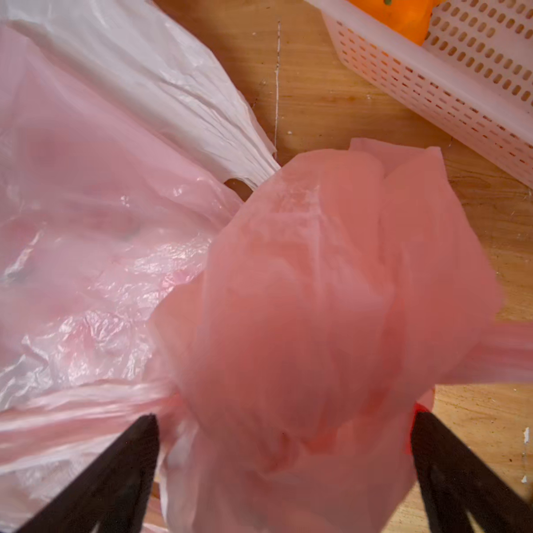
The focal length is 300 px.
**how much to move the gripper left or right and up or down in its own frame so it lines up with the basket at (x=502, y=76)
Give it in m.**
right by 0.197, up by 0.106

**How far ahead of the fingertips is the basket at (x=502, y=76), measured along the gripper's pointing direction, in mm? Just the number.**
257

